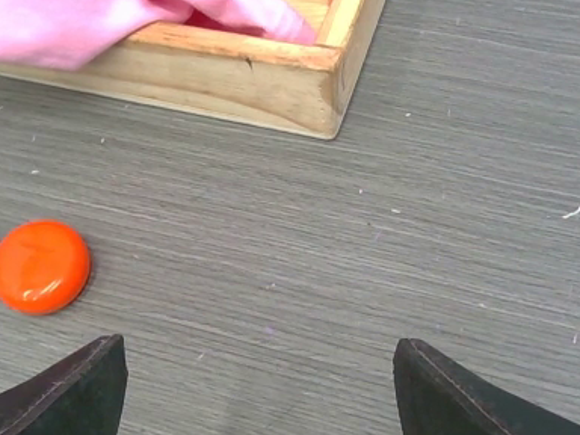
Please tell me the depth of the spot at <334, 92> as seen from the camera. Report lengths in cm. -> That's 30.5 cm.
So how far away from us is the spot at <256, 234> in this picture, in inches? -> Its depth is about 12.1 in.
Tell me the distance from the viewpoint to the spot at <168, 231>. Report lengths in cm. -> The spot at <168, 231> sits about 31.1 cm away.
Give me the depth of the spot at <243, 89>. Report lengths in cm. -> I'd say 32.0 cm.
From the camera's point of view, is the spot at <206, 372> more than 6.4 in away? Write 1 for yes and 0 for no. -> 1
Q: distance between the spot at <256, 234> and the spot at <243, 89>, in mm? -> I'd say 77 mm.
